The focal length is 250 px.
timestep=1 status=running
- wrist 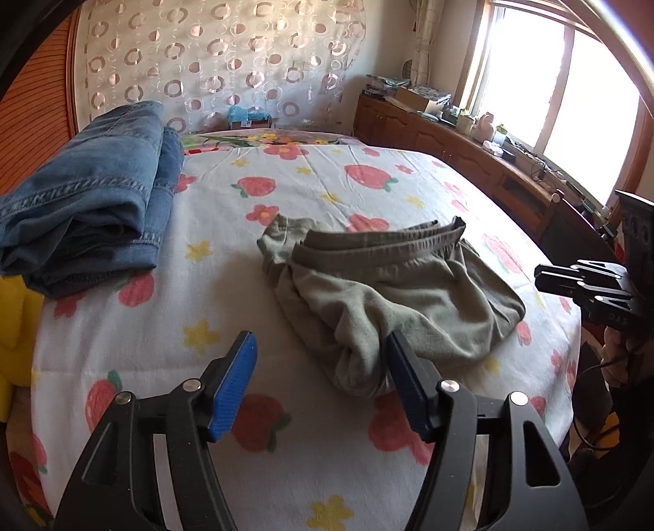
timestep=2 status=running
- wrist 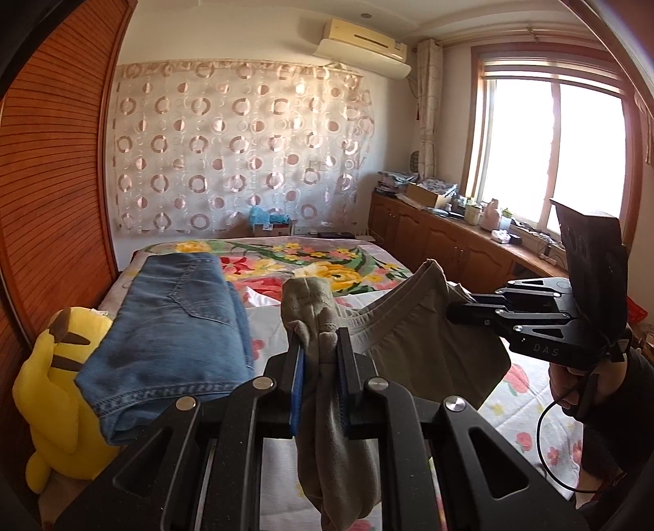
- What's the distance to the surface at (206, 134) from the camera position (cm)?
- Approx. 153.2 cm
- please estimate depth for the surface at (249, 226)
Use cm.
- Approx. 198.6 cm
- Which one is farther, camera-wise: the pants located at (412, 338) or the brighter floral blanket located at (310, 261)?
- The brighter floral blanket
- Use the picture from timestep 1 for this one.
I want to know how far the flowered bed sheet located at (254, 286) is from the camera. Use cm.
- Approx. 17.8 cm
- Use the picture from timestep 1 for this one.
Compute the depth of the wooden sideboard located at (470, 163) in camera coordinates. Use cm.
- Approx. 118.6 cm
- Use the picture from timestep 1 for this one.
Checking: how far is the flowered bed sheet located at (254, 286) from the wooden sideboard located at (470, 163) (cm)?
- Approx. 151.5 cm
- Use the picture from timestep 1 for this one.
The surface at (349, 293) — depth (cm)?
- Approx. 13.7 cm
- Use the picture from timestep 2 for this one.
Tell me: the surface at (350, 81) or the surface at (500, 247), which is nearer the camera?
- The surface at (500, 247)
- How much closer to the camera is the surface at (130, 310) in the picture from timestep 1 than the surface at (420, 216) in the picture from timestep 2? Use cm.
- 163.0 cm
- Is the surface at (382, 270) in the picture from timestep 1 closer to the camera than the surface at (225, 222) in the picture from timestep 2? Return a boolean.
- True
